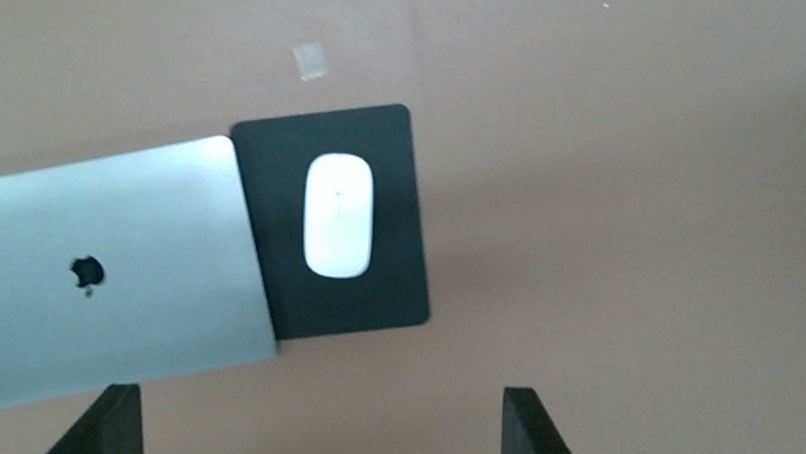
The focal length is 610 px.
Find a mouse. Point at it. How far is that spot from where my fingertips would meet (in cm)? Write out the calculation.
Where the fingertips would meet: pixel (323, 401), depth ≈ 16.4 cm
Mouse: pixel (338, 214), depth ≈ 55.1 cm
Ahead = object depth − fingertip depth = 55.1 − 16.4 = 38.7 cm
Right of the fingertips ≈ -1.0 cm
Down from the fingertips ≈ -2.2 cm
Distance = √(ahead² + right² + down²) = √(38.7² + (-1.0)² + (-2.2)²) = 38.8 cm
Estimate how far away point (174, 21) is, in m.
0.538
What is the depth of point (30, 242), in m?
0.551
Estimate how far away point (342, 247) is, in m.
0.555
